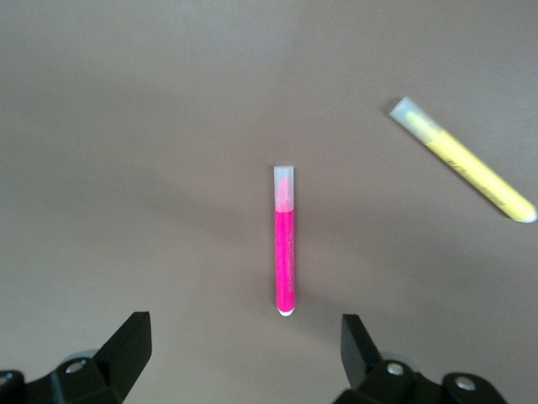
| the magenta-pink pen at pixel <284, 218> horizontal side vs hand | Right. |
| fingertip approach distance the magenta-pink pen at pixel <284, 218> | 10.3cm. |
